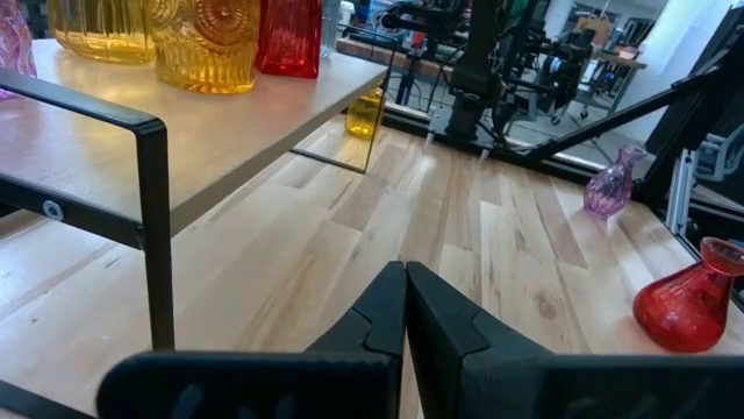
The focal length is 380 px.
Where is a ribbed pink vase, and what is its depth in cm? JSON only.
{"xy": [608, 190], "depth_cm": 57.1}
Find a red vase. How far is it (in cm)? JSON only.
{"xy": [680, 306], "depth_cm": 33.9}
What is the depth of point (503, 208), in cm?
54.0
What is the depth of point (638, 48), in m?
4.214
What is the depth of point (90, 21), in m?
0.224
